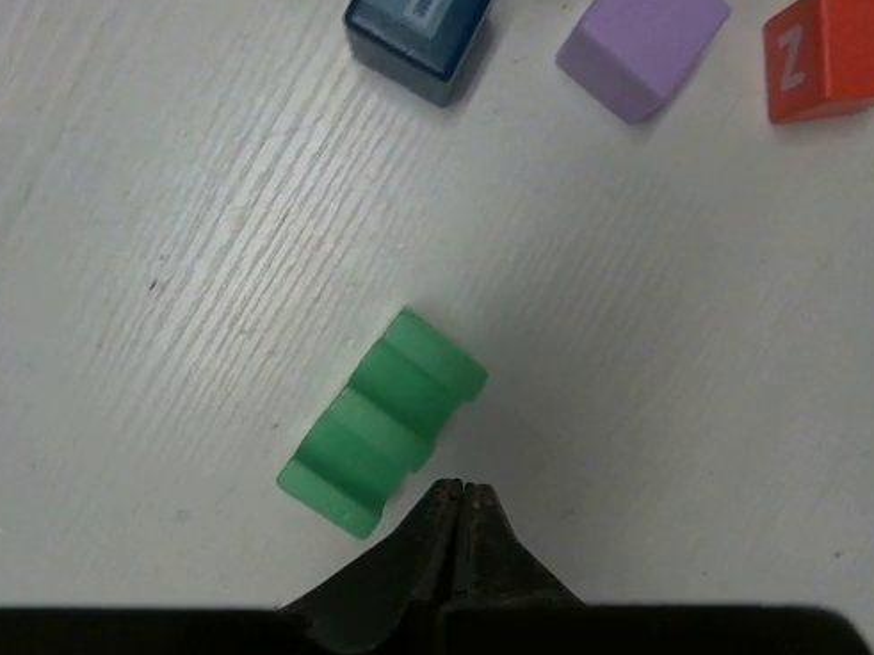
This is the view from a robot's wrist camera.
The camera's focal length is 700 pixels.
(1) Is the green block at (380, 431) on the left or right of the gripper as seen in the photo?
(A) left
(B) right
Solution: A
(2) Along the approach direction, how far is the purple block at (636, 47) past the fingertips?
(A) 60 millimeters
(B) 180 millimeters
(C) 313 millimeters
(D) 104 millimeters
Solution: D
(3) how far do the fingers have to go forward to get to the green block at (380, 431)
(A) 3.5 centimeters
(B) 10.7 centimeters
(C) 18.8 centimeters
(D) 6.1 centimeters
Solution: A
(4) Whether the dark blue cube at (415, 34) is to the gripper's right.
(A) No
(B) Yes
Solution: A
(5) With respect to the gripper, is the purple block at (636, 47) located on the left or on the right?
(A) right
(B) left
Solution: A
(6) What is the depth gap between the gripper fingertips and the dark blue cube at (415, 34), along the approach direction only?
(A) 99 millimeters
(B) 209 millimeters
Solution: A
